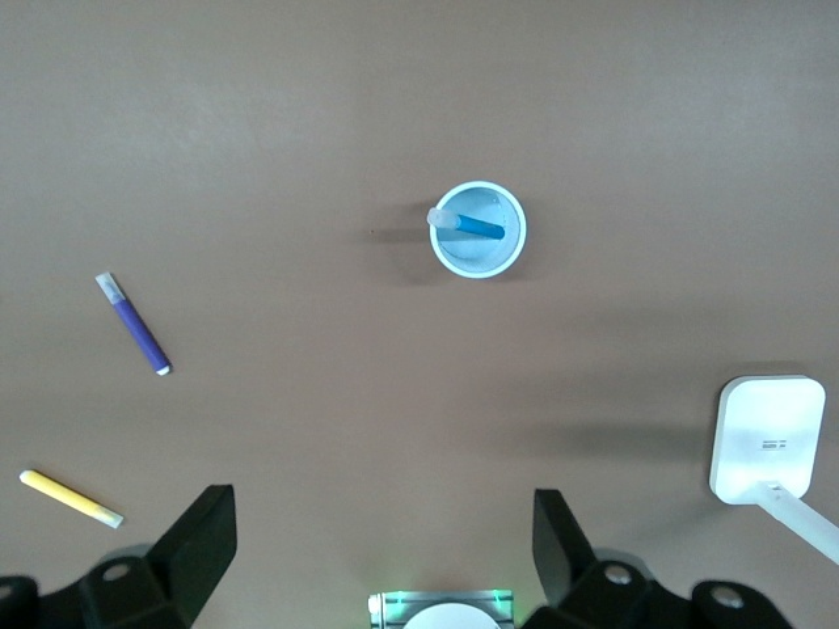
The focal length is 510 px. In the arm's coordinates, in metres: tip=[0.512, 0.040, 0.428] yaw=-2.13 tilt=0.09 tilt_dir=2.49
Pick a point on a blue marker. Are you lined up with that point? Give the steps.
Blue marker: at (472, 226)
Where the gripper would land: (412, 290)
Offset right in the picture ≈ 0.063 m
Offset up in the picture ≈ 0.075 m
Picture right, in the arm's axes = (cos(yaw), sin(yaw)) = (cos(-2.13), sin(-2.13)) = (-0.531, -0.848)
Picture up, in the arm's axes = (-sin(yaw), cos(yaw)) = (0.848, -0.531)
Move = offset right × picture right + offset up × picture up = 0.063 × (-0.531, -0.848) + 0.075 × (0.848, -0.531) = (0.030, -0.093) m
New position = tip + move = (0.512, 0.040) + (0.030, -0.093) = (0.542, -0.053) m
Distance to move = √(0.030² + (-0.093)²) = 0.098 m
Lined up (within 0.02 m)? 0.098 ≥ 0.02, so no
